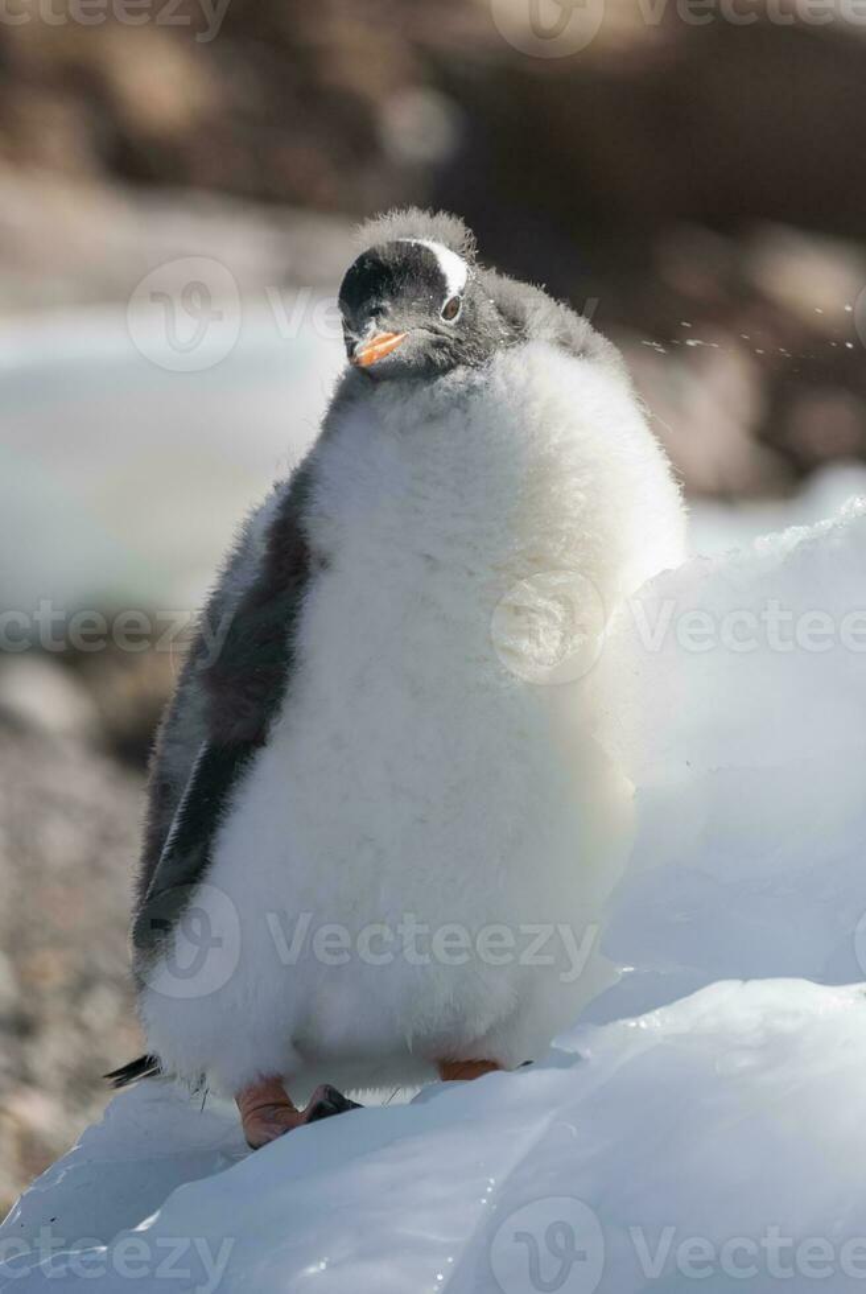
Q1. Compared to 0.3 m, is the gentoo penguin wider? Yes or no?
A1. no

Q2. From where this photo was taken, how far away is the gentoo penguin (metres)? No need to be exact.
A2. about 1.5 m

